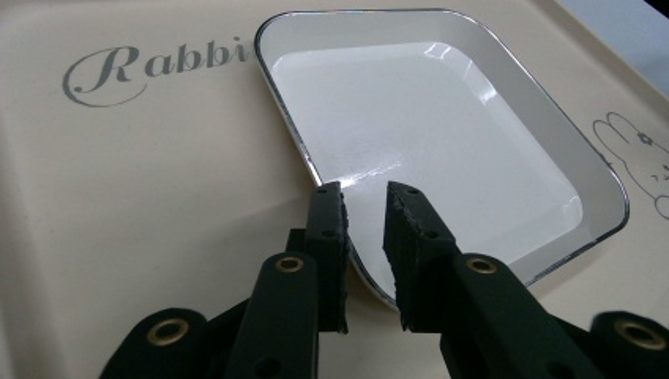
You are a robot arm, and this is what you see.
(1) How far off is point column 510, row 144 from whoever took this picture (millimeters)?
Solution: 195 millimeters
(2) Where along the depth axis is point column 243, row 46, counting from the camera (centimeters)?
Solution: 17.7 centimeters
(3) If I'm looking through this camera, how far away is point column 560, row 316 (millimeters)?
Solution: 143 millimeters
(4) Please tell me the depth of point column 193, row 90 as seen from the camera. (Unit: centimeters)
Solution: 15.4 centimeters
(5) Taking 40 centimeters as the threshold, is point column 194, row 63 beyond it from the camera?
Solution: No
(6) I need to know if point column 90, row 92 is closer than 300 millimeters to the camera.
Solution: Yes
